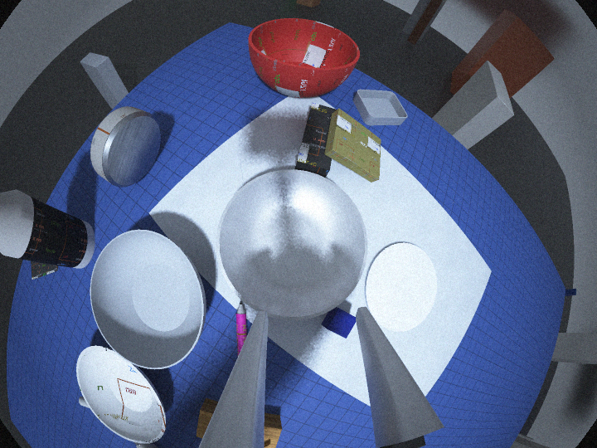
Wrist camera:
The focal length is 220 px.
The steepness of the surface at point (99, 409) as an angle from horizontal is 57°.
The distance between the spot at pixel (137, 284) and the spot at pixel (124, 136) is 0.149 m.
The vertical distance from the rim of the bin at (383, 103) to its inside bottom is 0.017 m.
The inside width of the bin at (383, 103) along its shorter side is 0.052 m.
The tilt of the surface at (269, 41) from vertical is 15°.
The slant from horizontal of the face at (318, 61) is 52°.
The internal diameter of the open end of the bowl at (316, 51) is 0.136 m.
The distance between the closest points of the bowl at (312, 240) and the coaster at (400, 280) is 0.029 m.
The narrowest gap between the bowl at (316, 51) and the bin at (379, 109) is 0.026 m.
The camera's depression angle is 74°.
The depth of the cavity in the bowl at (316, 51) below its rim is 0.070 m.
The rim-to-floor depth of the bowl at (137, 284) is 0.042 m.
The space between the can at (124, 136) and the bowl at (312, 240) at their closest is 0.120 m.
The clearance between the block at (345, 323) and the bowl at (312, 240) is 0.008 m.
